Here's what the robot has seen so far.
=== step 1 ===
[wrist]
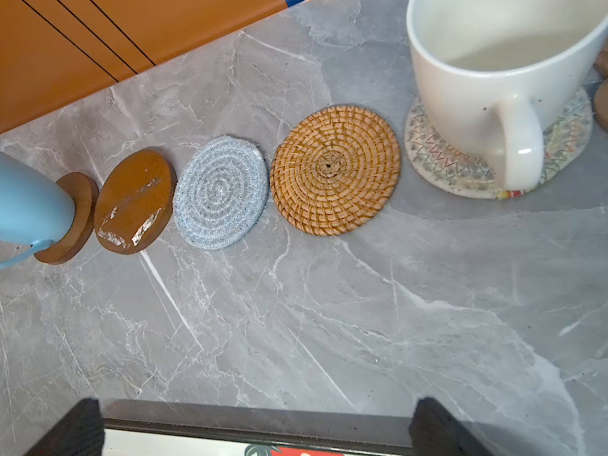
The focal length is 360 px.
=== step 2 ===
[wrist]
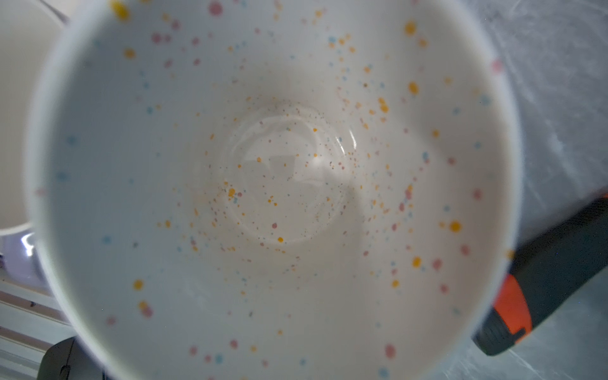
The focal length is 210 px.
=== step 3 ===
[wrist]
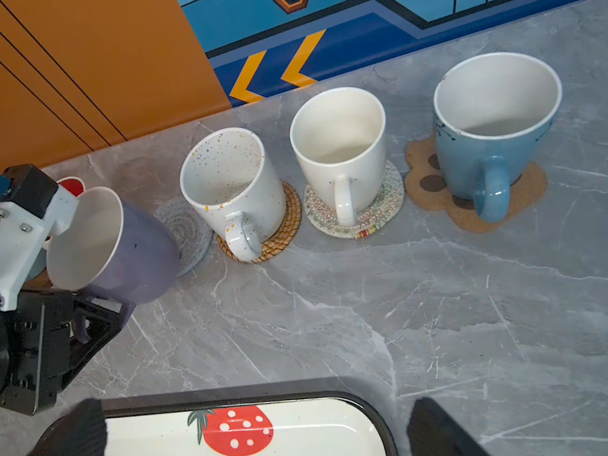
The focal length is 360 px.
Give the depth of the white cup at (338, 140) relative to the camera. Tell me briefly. About 365 mm from the camera.
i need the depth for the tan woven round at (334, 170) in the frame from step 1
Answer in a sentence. I'd estimate 292 mm.
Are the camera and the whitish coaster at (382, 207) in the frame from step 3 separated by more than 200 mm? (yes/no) yes
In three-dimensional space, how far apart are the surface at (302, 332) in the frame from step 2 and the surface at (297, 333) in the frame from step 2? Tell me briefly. Best guess: 2 mm.
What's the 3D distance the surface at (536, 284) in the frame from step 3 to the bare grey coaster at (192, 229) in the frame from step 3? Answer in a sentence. That's roughly 350 mm.
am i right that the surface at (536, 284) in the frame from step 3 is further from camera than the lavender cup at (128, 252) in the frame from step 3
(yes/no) yes
